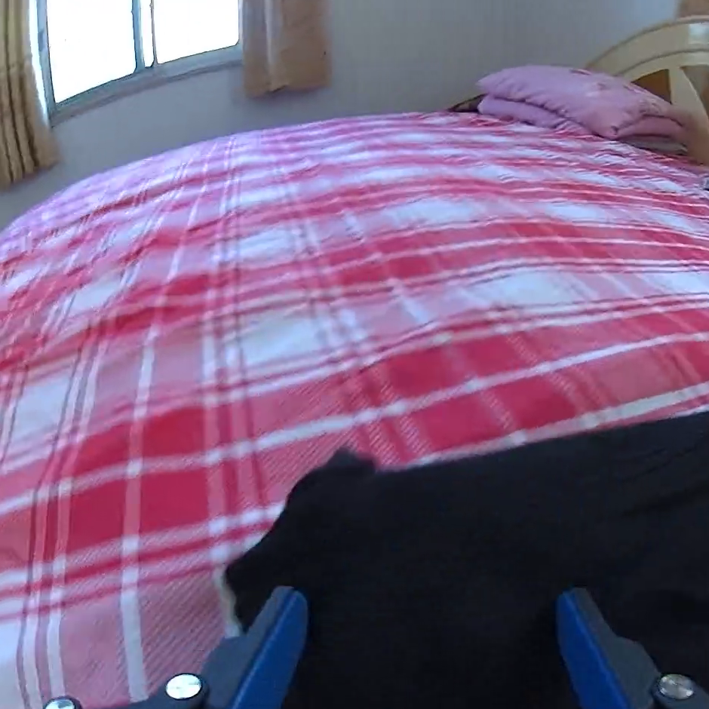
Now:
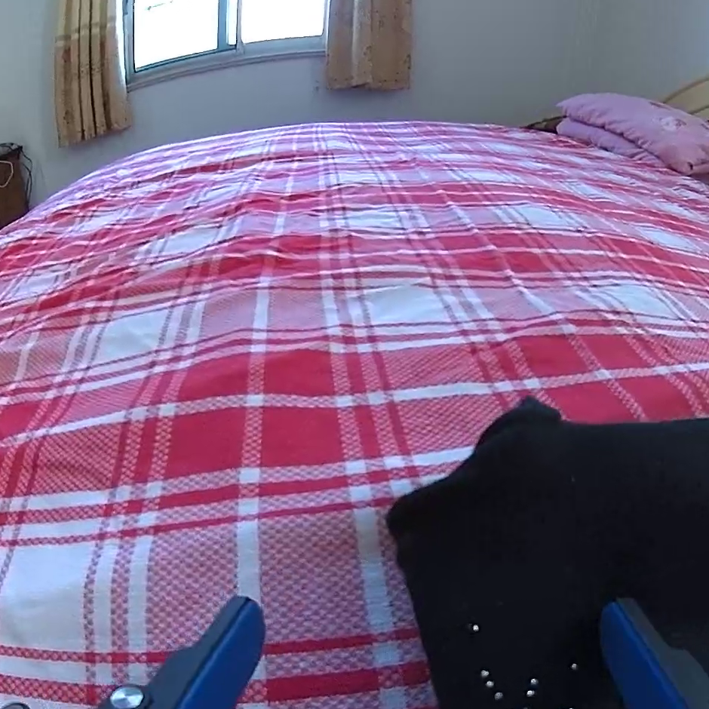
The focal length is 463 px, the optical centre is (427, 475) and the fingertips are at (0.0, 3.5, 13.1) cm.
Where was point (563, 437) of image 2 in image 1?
[369, 488]
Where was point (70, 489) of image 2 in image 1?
out of view
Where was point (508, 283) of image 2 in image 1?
[388, 295]
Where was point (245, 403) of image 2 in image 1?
[126, 472]
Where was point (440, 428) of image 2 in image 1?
[298, 473]
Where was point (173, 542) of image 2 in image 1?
[75, 614]
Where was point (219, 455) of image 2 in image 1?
[107, 527]
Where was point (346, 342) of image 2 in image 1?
[220, 392]
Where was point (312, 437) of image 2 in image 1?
[182, 499]
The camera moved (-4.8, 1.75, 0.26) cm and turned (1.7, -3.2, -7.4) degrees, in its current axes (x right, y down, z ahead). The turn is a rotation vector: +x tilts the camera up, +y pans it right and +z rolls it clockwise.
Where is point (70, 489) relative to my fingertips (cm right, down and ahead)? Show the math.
In image 1: out of view, so can't triangulate
Depth ~ 14.7 cm
Right of the camera ~ -14.5 cm
Down from the camera ~ 0.6 cm
Offset = (right, down, depth) - fingertips = (-14.5, 0.6, 14.7) - (0.0, 3.5, 13.1) = (-14.5, -2.9, 1.6) cm
Is that point where the fingertips would close? no
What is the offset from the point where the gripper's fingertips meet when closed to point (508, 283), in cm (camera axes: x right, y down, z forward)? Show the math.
In image 1: (388, 295)
Lens distortion: too large to triangulate
Depth ~ 28.1 cm
Right of the camera ~ 5.3 cm
Down from the camera ~ -12.5 cm
Offset = (right, down, depth) - fingertips = (5.3, -12.5, 28.1) - (0.0, 3.5, 13.1) = (5.3, -16.0, 15.0) cm
Is that point where the fingertips would close? no
